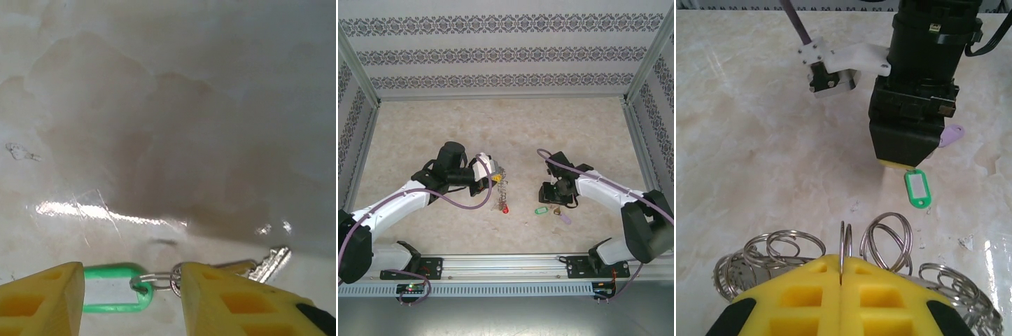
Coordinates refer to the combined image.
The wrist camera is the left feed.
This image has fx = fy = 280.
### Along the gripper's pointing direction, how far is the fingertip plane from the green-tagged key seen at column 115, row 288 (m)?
approximately 0.022 m

